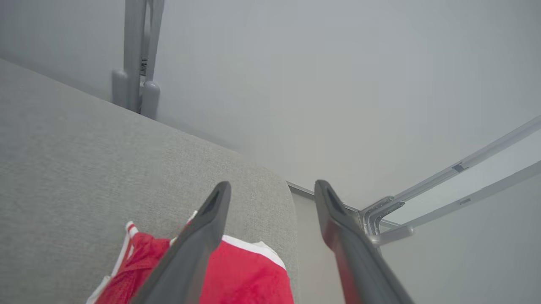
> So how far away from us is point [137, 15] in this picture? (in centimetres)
44.3 centimetres
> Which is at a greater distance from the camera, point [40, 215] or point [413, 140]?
Point [413, 140]
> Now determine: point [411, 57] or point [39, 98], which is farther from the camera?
Point [411, 57]
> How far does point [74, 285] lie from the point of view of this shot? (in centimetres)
16.7 centimetres
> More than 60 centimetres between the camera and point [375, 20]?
No
